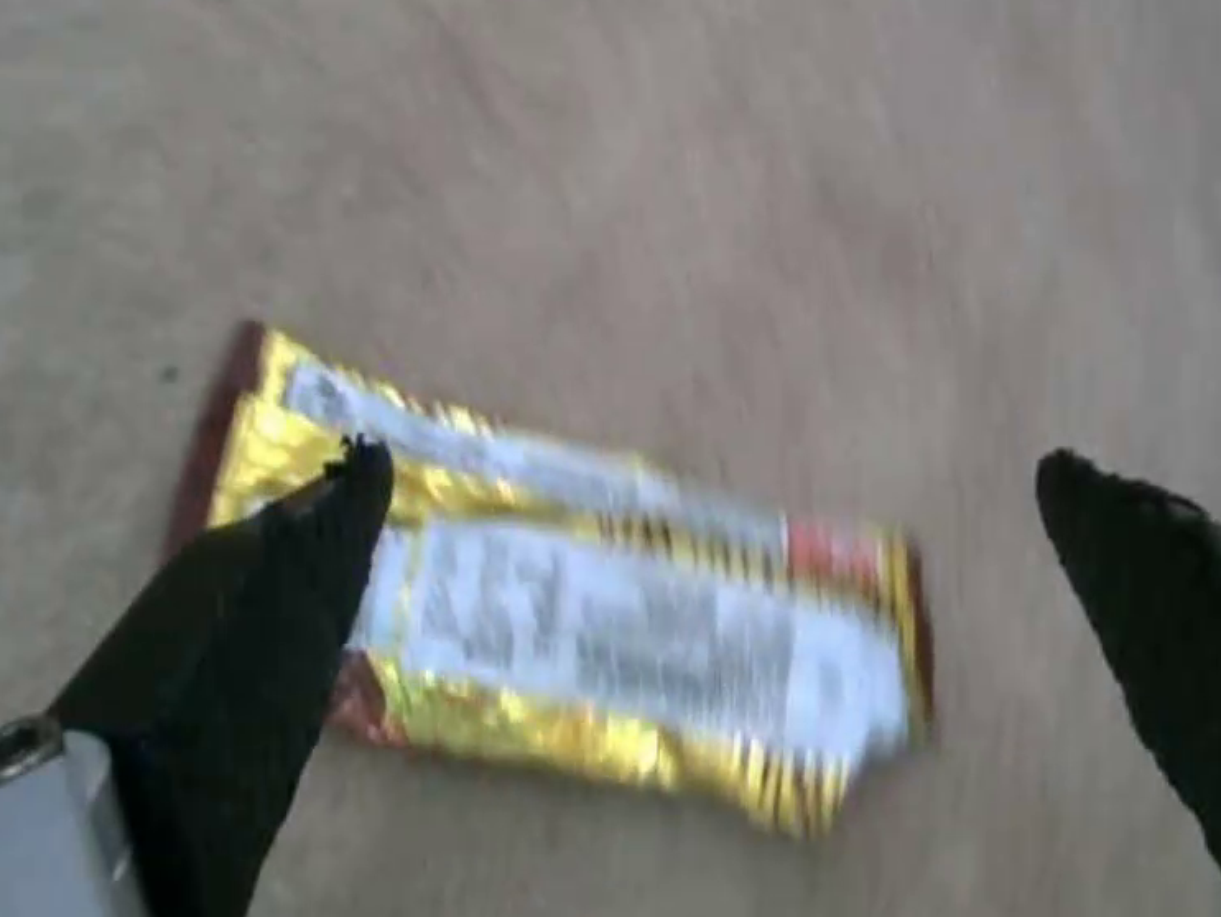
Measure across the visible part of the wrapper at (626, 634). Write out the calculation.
Physical size ≈ 21.2 cm
Endpoints: (185, 491), (921, 730)
Size in the image = √((921 − 185)² + (730 − 491)²) = 774 px
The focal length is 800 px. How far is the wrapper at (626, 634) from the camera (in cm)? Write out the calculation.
Distance = focal length × physical size ÷ size in the image = 800 × 21.2 ÷ 774 = 21.9 cm
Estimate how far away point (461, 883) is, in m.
0.196
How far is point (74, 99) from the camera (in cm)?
22.9
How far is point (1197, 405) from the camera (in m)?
0.338
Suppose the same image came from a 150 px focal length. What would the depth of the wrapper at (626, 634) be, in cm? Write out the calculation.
Distance = focal length × physical size ÷ size in the image = 150 × 21.2 ÷ 774 = 4.1 cm
